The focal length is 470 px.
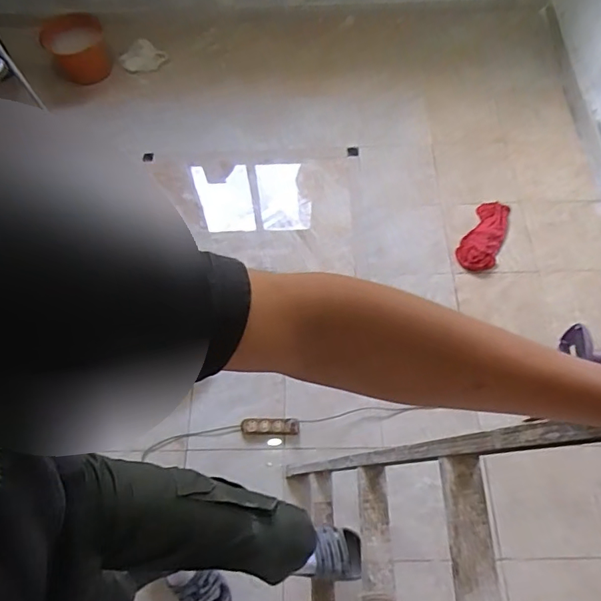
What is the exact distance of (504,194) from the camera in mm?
1679

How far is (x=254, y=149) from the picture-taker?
1943 millimetres

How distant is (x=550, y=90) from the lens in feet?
5.995

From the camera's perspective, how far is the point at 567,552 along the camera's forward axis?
125.2cm

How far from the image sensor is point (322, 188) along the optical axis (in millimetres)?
1816

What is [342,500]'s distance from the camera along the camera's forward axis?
4.254 feet

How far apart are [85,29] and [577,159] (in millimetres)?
2355

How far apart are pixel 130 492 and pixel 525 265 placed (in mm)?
1447

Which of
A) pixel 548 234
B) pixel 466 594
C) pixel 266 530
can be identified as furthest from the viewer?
pixel 548 234

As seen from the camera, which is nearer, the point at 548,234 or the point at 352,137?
the point at 548,234

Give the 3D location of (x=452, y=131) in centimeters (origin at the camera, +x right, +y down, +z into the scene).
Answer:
(58.3, -64.6, 181.6)

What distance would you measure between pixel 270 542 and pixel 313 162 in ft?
4.811

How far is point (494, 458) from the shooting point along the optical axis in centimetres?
138.2

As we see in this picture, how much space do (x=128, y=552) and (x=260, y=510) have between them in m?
0.177

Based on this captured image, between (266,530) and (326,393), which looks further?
(326,393)

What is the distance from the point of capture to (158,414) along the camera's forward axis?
0.289 meters

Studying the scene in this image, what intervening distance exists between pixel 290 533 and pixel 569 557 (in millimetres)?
978

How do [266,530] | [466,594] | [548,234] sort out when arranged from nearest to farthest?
1. [466,594]
2. [266,530]
3. [548,234]

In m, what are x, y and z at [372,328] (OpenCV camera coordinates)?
(0.043, 0.017, 0.287)

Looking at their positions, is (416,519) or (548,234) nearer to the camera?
(416,519)

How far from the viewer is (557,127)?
5.792 ft

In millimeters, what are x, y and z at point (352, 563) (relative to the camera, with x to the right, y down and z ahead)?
(113, 566, 1021)

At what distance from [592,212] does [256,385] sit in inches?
50.09
